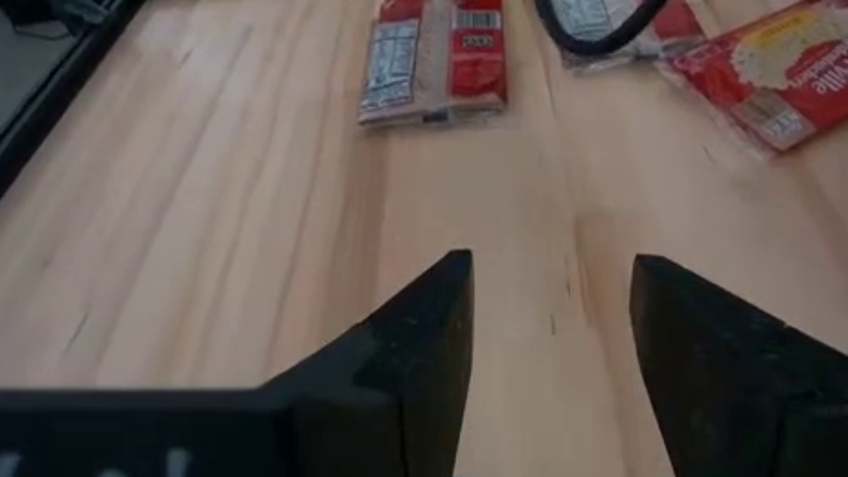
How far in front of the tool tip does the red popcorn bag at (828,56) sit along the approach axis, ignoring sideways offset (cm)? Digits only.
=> 29.7
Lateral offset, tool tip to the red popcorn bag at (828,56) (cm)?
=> right by 19.9
